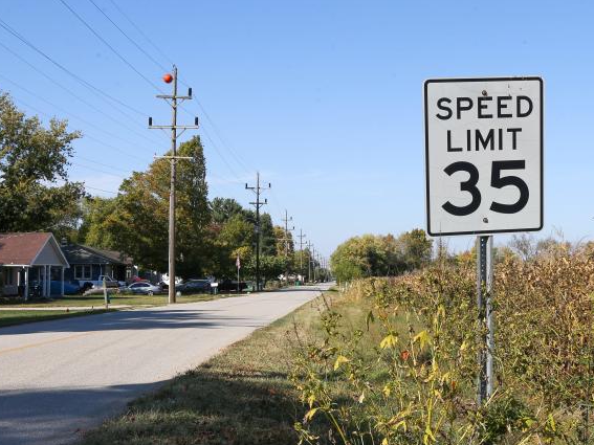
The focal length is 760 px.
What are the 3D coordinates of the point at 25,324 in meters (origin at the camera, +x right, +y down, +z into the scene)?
(-8.37, 3.14, 23.36)

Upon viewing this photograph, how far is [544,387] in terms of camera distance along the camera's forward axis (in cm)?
695

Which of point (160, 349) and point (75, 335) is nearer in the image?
point (160, 349)

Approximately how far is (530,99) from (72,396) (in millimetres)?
7048

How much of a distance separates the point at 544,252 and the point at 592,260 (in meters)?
2.31

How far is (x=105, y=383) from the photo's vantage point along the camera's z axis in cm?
1056

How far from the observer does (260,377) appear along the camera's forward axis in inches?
426

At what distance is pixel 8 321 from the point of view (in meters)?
23.5

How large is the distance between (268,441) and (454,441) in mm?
2876

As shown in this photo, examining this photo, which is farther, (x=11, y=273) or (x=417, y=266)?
(x=11, y=273)

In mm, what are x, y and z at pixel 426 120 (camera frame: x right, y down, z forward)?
(789, -615, 4623)

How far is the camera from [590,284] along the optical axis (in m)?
9.10

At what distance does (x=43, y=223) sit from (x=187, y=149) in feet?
45.7

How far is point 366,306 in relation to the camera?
2277 centimetres

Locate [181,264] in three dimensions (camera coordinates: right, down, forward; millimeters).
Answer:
(-9910, 3622, 65250)

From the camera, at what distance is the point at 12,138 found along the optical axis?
201ft

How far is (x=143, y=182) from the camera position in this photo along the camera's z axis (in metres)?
61.9

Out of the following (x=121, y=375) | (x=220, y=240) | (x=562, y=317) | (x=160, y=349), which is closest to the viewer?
(x=562, y=317)

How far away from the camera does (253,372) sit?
11.4 m

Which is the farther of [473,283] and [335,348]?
[473,283]

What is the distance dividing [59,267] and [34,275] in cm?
565

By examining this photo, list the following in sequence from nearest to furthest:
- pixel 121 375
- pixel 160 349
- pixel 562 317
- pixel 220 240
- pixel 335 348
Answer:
pixel 335 348 < pixel 562 317 < pixel 121 375 < pixel 160 349 < pixel 220 240

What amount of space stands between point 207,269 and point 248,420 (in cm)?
6228
